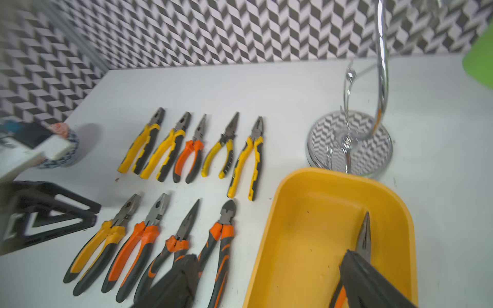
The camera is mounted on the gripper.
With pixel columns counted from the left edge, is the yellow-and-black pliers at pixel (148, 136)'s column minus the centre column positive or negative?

Negative.

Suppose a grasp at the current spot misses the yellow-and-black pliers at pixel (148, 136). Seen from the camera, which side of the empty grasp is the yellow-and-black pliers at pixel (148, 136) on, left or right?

Left.

